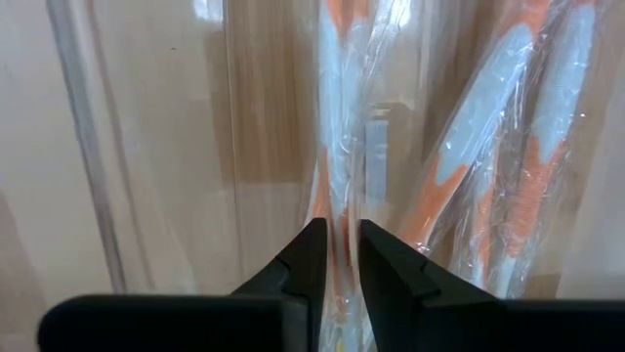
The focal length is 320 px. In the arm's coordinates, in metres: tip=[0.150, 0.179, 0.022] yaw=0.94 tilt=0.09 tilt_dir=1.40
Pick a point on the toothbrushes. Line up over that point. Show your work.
Toothbrushes: at (336, 147)
Where the gripper would land: (333, 199)
Offset right in the image ≈ 0.001 m
Offset up in the image ≈ 0.023 m
Image right, in the arm's axes = (cos(yaw), sin(yaw)) = (cos(0.94), sin(0.94)) = (0.590, 0.808)
Image up, in the arm's axes = (-sin(yaw), cos(yaw)) = (-0.808, 0.590)
Move = offset right × image right + offset up × image up = 0.001 × (0.590, 0.808) + 0.023 × (-0.808, 0.590) = (-0.018, 0.014) m
Target = tip + move = (0.150, 0.179) + (-0.018, 0.014) = (0.132, 0.193) m
Length of the move = √((-0.018)² + 0.014²) = 0.023 m
Lined up before the move (within 0.02 m)? 0.023 ≥ 0.02, so no
